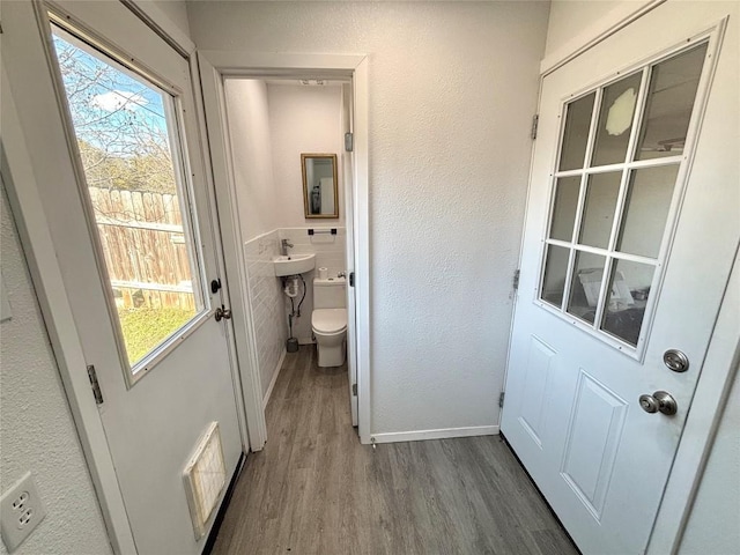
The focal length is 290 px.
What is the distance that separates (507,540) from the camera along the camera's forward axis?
129cm

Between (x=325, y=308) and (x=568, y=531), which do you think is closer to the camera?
(x=568, y=531)

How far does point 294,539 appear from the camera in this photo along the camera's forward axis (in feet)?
4.25

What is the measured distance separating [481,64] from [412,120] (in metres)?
0.40

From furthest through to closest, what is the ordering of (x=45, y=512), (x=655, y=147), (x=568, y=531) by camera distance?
(x=568, y=531) → (x=655, y=147) → (x=45, y=512)

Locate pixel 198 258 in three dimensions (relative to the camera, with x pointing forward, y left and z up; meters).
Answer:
(1.28, 0.75, 0.08)

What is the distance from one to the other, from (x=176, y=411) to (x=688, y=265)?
1677mm

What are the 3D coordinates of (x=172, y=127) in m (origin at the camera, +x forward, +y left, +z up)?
(1.13, 0.76, 0.58)

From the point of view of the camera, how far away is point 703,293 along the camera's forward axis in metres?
0.79

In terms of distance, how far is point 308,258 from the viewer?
2734mm

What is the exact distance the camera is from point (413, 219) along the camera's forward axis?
1.51 meters

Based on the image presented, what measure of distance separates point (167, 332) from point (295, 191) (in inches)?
80.3

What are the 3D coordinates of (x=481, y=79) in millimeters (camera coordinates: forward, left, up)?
(1381, -525, 934)

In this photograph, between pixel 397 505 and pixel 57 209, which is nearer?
pixel 57 209

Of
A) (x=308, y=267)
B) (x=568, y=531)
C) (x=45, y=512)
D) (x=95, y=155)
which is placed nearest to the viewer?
(x=45, y=512)

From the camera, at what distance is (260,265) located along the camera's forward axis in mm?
2160

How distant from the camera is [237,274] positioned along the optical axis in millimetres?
1478

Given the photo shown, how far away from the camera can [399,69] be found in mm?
1345

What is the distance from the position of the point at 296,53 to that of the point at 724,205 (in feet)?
5.10

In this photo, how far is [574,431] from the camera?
4.09 feet

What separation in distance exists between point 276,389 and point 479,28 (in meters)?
2.58

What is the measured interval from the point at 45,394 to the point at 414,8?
5.85 feet
